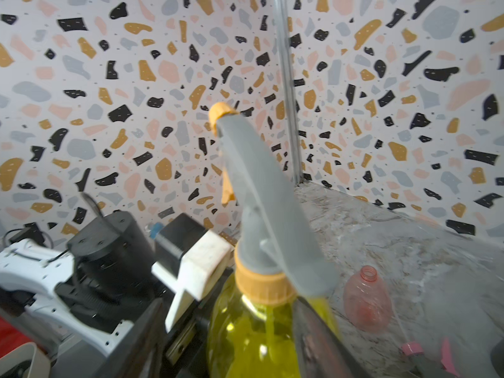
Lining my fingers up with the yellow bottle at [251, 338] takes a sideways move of 0.010 m to the right.
